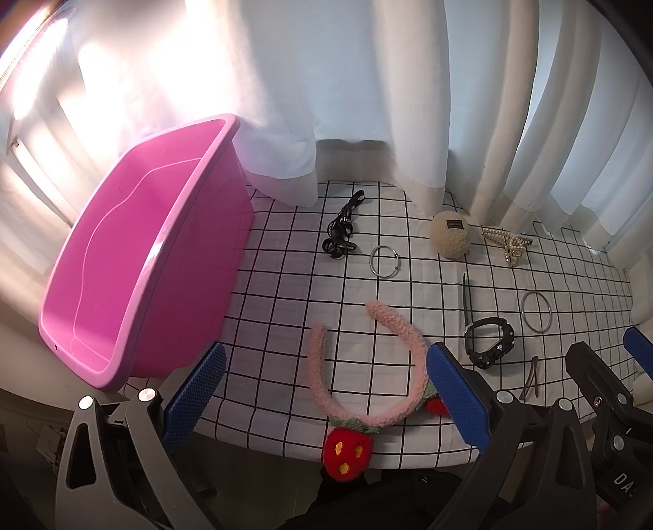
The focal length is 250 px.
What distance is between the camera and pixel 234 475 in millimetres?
732

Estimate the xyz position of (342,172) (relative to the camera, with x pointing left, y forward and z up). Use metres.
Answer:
(-0.029, 0.432, 0.182)

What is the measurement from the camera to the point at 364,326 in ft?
1.044

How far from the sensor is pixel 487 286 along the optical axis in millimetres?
324

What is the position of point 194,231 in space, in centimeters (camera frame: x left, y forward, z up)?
(13.8, 23.6, 4.3)

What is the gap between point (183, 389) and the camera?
7.1 centimetres

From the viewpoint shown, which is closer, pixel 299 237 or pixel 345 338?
pixel 345 338

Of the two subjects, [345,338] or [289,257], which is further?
[289,257]

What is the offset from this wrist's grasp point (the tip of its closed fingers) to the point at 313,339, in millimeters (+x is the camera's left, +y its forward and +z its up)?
(15, 164, -46)

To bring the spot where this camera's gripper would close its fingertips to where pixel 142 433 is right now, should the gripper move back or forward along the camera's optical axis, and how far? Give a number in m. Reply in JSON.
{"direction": "back", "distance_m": 0.085}

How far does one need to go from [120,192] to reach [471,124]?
1.858 feet

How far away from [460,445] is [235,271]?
0.400 m

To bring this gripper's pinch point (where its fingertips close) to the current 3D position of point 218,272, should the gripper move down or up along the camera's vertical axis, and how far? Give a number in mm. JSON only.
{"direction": "up", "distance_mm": 35}

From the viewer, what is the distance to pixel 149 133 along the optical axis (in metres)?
0.302

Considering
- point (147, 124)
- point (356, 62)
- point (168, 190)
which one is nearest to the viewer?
point (356, 62)

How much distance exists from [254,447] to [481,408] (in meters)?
0.288

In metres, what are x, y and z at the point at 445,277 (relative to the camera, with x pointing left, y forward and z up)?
(-0.173, 0.338, -0.008)

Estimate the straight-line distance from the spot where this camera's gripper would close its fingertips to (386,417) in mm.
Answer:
175

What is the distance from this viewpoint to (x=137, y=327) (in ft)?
0.482

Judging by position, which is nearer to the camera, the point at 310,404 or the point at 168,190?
the point at 310,404

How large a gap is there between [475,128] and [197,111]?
0.445 m

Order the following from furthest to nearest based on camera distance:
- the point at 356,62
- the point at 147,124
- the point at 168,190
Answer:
the point at 168,190 > the point at 147,124 > the point at 356,62

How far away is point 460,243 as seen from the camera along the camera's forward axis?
1.050 feet

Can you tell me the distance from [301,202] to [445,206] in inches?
10.02

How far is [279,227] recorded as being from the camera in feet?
1.335

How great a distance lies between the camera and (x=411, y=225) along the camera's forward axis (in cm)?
38.5

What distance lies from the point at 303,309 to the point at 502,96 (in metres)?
0.384
